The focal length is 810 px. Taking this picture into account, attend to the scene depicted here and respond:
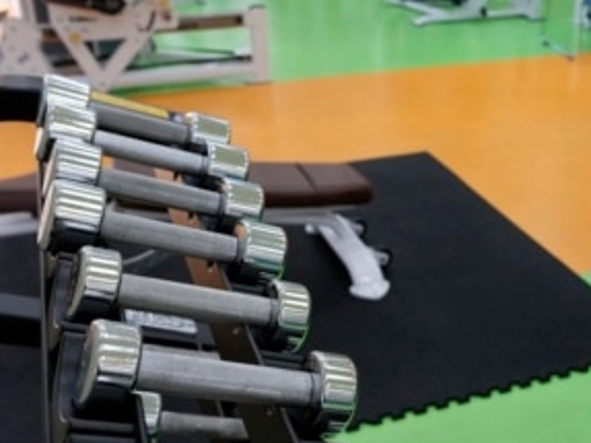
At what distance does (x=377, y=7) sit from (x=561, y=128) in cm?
303

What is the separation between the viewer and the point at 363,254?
2.80 meters

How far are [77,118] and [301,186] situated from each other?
1.71 m

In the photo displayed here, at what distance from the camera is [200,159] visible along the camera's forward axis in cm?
100

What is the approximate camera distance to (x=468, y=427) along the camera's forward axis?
214 centimetres

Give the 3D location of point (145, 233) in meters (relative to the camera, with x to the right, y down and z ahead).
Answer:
(-0.14, 0.01, 0.79)

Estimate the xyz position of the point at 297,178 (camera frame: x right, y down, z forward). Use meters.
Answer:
(0.01, -0.14, 2.68)

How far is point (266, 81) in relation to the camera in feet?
15.9

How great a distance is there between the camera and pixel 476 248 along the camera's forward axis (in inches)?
118

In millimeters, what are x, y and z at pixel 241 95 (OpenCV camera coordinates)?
(-297, -722, 4676)

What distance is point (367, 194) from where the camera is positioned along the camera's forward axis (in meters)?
2.65

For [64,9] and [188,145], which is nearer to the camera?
[188,145]

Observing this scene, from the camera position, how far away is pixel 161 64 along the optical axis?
495 cm

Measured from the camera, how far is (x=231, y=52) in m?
5.36

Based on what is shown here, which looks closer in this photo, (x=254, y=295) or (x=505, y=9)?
(x=254, y=295)

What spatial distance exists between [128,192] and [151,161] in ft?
0.35

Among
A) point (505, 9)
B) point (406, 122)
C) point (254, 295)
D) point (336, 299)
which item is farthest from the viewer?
point (505, 9)

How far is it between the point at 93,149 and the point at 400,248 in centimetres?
225

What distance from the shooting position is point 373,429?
85.0 inches

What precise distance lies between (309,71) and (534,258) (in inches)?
100

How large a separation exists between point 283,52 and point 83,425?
500cm

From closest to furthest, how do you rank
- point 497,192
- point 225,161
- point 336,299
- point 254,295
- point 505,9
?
point 254,295
point 225,161
point 336,299
point 497,192
point 505,9

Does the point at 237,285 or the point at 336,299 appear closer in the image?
the point at 237,285
